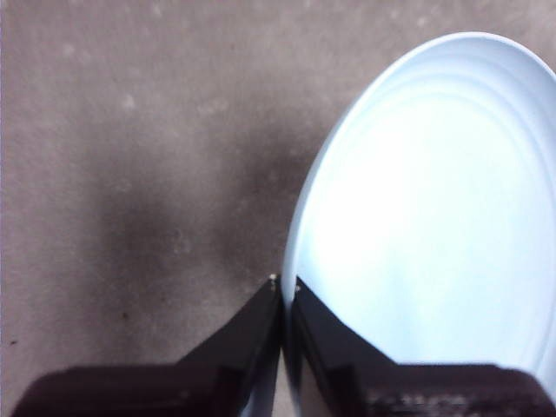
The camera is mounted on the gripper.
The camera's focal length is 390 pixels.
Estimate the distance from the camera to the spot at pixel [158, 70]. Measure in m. 0.403 m
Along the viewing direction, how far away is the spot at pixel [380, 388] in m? 0.053 m
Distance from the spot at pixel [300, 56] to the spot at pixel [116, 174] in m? 0.248 m
